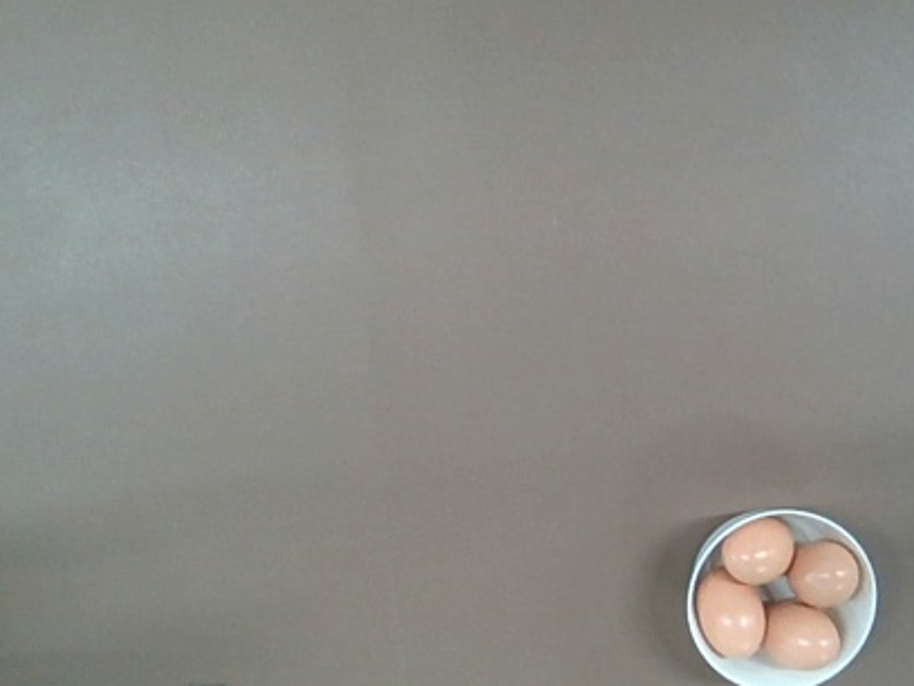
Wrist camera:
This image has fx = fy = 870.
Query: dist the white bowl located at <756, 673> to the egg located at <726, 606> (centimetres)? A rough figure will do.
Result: 5 cm or so.
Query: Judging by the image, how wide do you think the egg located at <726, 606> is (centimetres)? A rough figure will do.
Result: Somewhere near 4 cm.
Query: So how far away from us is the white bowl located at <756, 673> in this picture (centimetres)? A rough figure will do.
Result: The white bowl located at <756, 673> sits about 55 cm away.
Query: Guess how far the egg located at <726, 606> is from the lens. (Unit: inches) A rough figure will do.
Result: Roughly 21 in.
